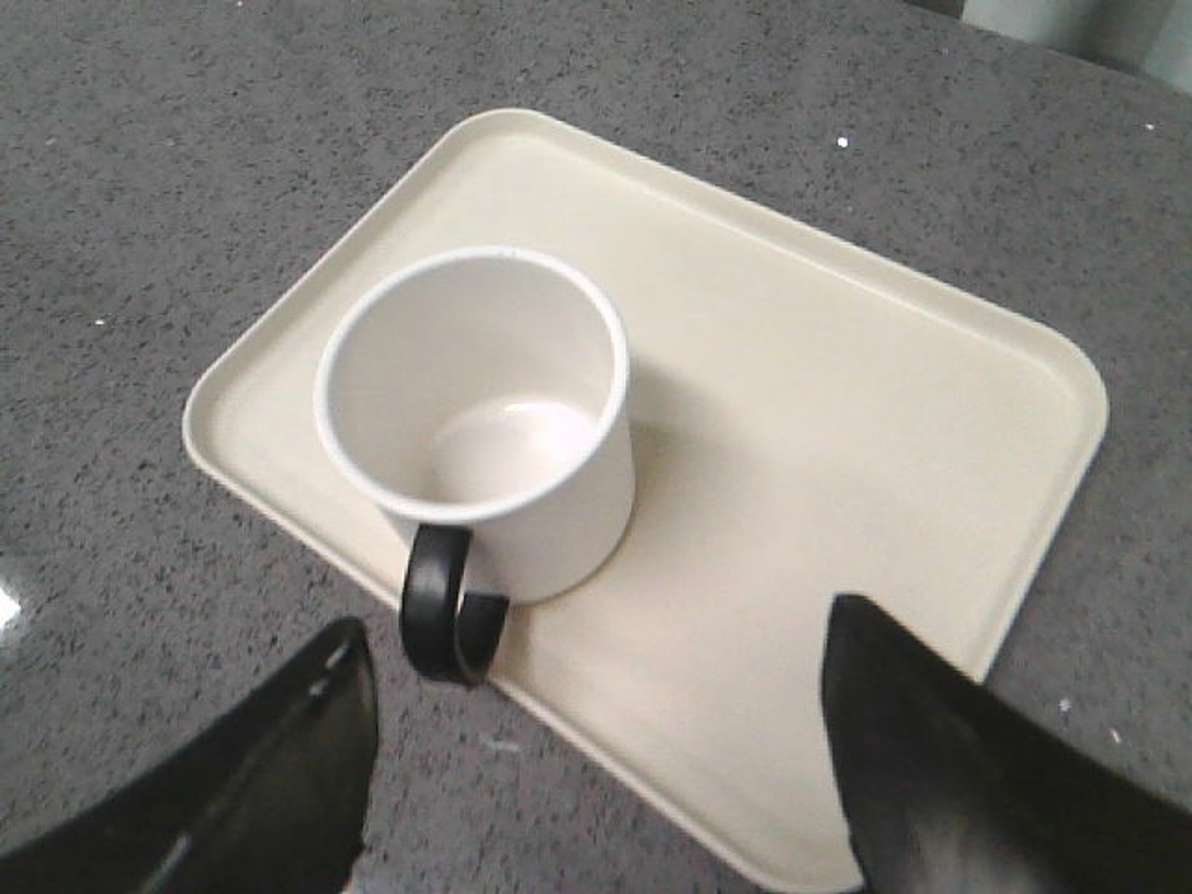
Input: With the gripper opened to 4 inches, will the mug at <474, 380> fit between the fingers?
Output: Yep
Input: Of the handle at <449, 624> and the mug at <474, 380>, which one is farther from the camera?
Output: The mug
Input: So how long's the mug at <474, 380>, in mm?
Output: 117 millimetres
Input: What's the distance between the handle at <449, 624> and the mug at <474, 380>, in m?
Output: 0.115 metres
